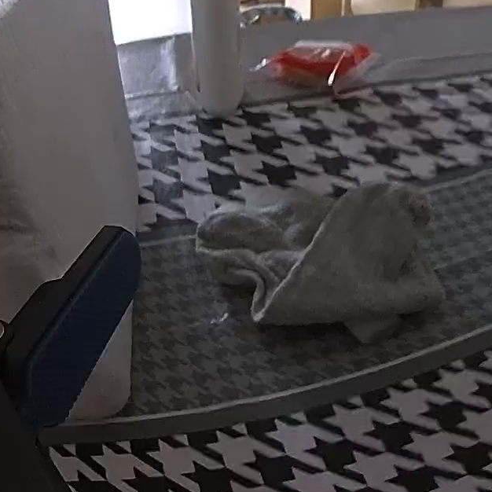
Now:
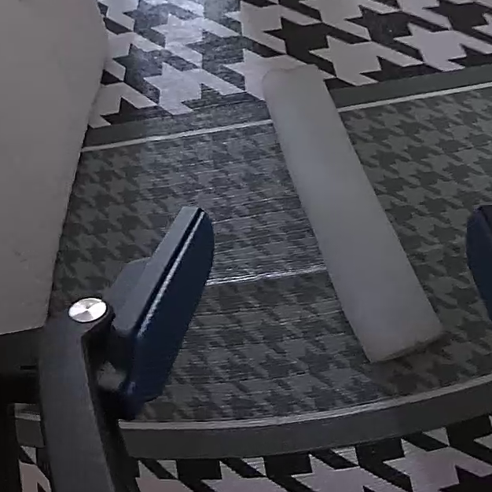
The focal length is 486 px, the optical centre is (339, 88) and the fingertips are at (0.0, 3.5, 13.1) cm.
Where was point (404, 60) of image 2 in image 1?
[347, 184]
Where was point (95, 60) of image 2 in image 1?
[135, 186]
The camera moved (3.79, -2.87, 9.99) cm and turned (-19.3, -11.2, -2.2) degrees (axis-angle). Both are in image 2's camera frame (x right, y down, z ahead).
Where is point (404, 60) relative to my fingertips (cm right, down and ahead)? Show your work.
Match in image 1: (347, 184)
Lens distortion: small
With the camera's turn undone = (347, 184) rotated by (19.3, 11.2, 2.2) degrees = (443, 21)
Shift in x = 443 − 404 = 39 px
Pixels from centre = 443 − 339 = 104 px
Depth = (focal length × move right − pixels from centre × move ahead) / shift = (486 × 3.79 − 104 × 9.99) / 39 = (1841.94 − 1038.96) / 39 = 802.98 / 39 = 20.6 cm
Right of the camera = (x − centre x) × depth / focal length = (404 − 339) × 20.6 / 486 = 2.8 cm
Down from the camera = (y − centre y) × depth / focal length = (60 − 88) × 20.6 / 486 = -1.2 cm
Offset = (right, down, depth) − fingertips = (2.8, -1.2, 20.6) − (0.0, 3.5, 13.1) = (2.8, -4.7, 7.5) cm
Between the fingers? no
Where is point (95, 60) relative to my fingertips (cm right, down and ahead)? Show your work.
Match in image 1: (135, 186)
Lens distortion: significant, but it mostly cancels in the depth
With the camera's turn undone = (135, 186) rotated by (19.3, 11.2, 2.2) degrees = (241, 14)
Shift in x = 241 − 95 = 146 px
Pixels from centre = 241 − 339 = -98 px
Depth = (focal length × move right − pixels from centre × move ahead) / shift = (486 × 3.79 − (-98) × 9.99) / 146 = (1841.94 − (-979.02)) / 146 = 2820.96 / 146 = 19.3 cm
Right of the camera ≈ -10.6 cm
Down from the camera ≈ -1.2 cm
Offset = (right, down, depth) − fingertips = (-10.6, -1.2, 19.3) − (0.0, 3.5, 13.1) = (-10.6, -4.7, 6.2) cm
Between the fingers? no
